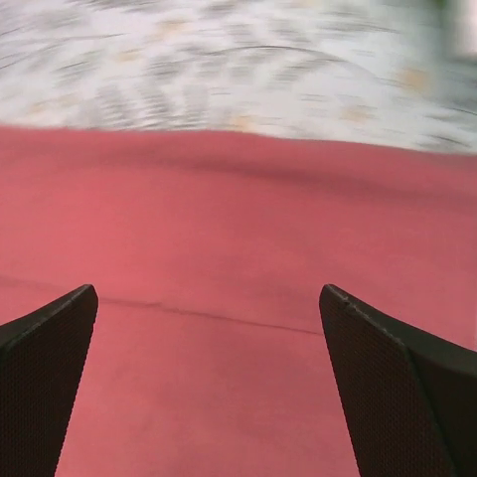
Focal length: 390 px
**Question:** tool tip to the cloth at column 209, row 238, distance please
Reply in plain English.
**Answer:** 12.8 cm in a straight line.

